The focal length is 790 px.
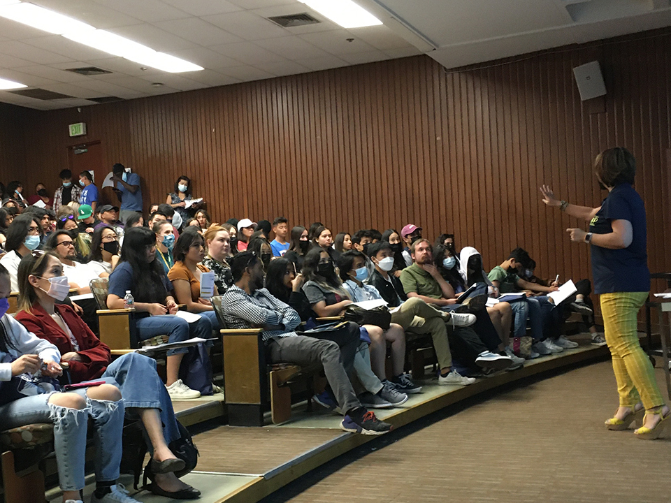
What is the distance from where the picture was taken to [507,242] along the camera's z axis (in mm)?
9389

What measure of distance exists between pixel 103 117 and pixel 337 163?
147 inches

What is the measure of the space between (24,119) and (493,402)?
9.04 m

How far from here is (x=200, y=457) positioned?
3.71 m

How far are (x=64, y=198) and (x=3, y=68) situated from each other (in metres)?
2.69

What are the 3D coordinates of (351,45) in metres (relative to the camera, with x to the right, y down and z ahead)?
(0.18, -2.34, 8.93)

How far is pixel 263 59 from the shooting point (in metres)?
9.37

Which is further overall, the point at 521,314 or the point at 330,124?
the point at 330,124

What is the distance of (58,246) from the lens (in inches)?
207

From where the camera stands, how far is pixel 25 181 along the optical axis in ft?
38.5

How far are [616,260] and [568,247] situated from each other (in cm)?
518

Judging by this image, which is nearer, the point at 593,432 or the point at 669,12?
the point at 593,432

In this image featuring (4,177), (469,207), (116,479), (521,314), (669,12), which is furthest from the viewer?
(4,177)

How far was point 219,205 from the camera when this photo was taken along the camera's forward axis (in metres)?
10.8

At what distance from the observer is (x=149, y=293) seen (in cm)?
472

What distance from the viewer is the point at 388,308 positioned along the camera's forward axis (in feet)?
16.8

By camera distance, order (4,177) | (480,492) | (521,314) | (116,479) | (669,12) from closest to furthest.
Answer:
(116,479)
(480,492)
(521,314)
(669,12)
(4,177)

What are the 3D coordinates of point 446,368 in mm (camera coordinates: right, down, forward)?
(772, 812, 5491)

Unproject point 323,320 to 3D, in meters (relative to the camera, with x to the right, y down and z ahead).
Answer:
(-0.07, 0.44, 5.06)

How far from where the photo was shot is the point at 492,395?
5664 mm

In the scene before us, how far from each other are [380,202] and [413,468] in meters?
6.42

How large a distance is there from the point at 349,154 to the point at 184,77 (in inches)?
91.9

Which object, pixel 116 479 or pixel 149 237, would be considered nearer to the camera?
pixel 116 479
